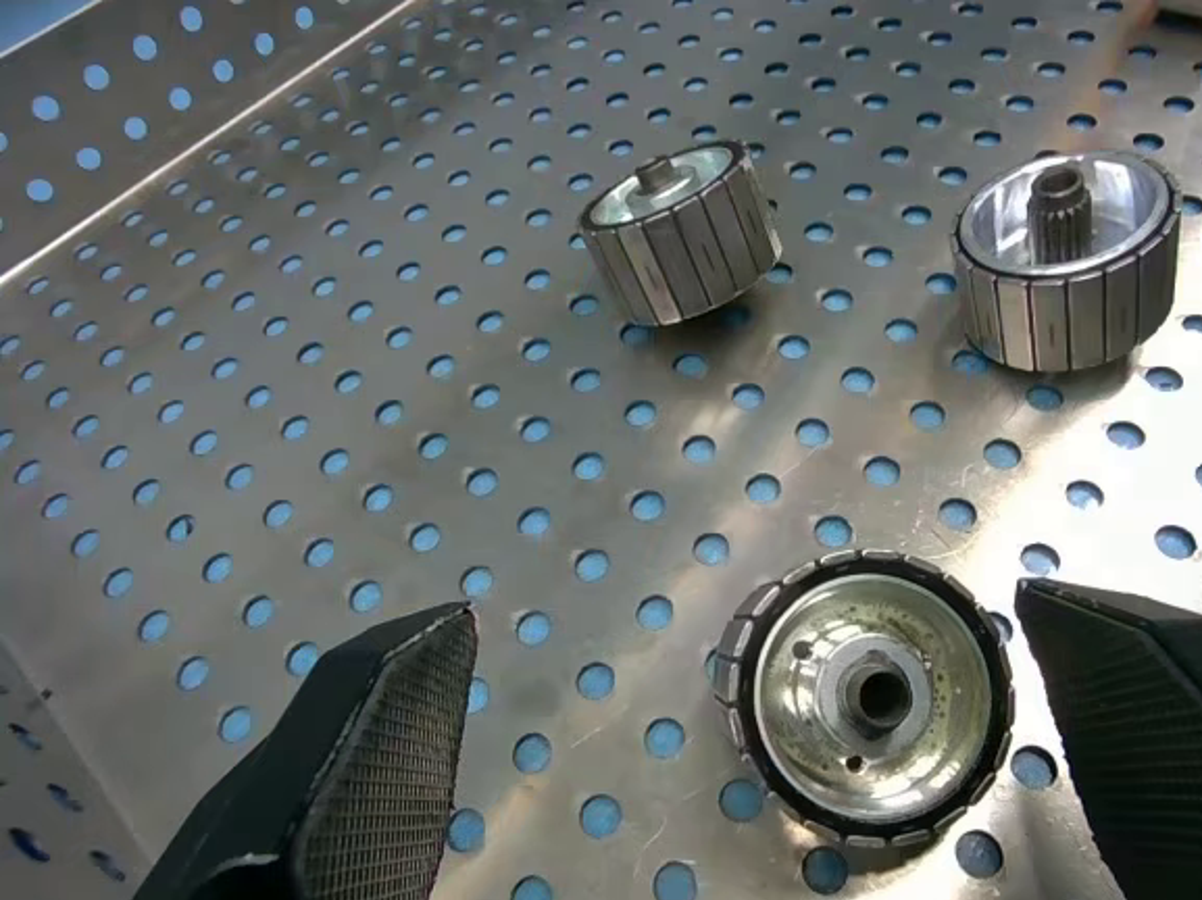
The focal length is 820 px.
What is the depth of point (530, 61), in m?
0.239
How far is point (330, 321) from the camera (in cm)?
19.4
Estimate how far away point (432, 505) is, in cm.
16.1
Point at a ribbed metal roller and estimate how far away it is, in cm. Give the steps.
Position in the image: (682, 238)
Edge pixels: (603, 274), (763, 194)
Span in pixels = √((763 - 603)² + (274 - 194)²) = 179 px
True span ≈ 3.5 cm
Distance from the camera = focal length · true span / span in pixels = 820 · 3.5 / 179 = 16.0 cm
